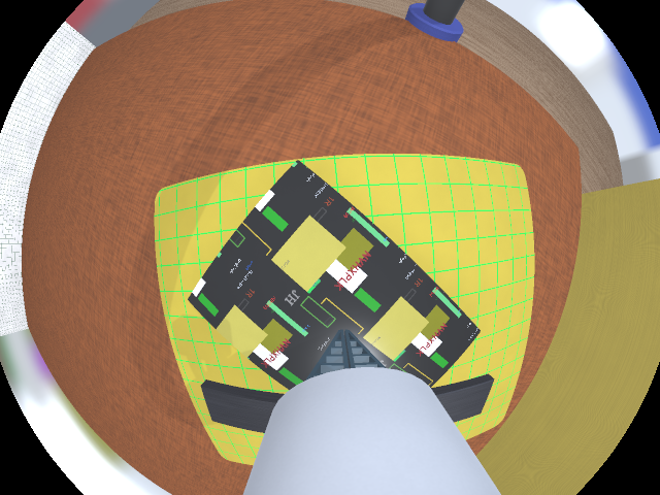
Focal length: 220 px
how to center the jaws on the book? left or right, up or down, how much
Give it in cm.
=> left: 1.3cm / up: 3.3cm
I'm aiming for the point at (451, 305): left or right from here?
=> right
What advance is still needed to bring the fingertips level with the book? Give it in cm.
=> 1.1cm
Which way, and how far, should the hand shift sideways to be centered on the point at (535, 347)? Give it in cm.
=> right: 27.9cm
Please estimate how far the point at (250, 282) lies ahead of the gripper tips along its pointing axis. Give it in cm.
=> 1.1cm
how far forward must the claw go to be level with the point at (451, 305)
Give it in cm.
=> 1.2cm
Advance the TCP 8cm along its approach direction: would it remain short of the point at (535, 347)?
=> no
To aim straight at the point at (535, 347), how far up or down in the gripper's frame should the gripper travel? Give it in cm.
=> down: 7.6cm
